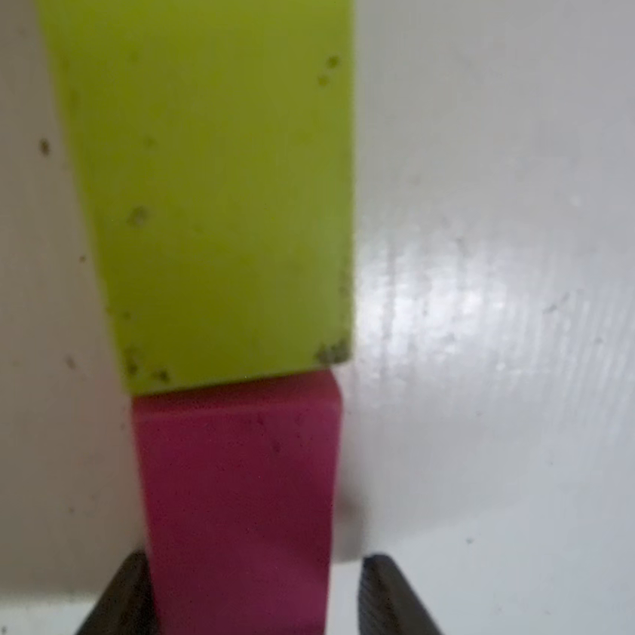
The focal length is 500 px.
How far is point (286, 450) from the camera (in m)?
0.069
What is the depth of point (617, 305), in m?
0.083
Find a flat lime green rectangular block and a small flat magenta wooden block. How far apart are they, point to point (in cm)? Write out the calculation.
Flat lime green rectangular block: at (198, 117), depth ≈ 5.0 cm
Small flat magenta wooden block: at (238, 509), depth ≈ 7.2 cm
Offset across the image ≈ 4.5 cm
Depth offset = 7.2 − 5.0 = 2.2 cm
Distance = √(offset across the image² + depth offset²) = √(4.5² + 2.2²) = 5.0 cm
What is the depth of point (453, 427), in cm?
9.0
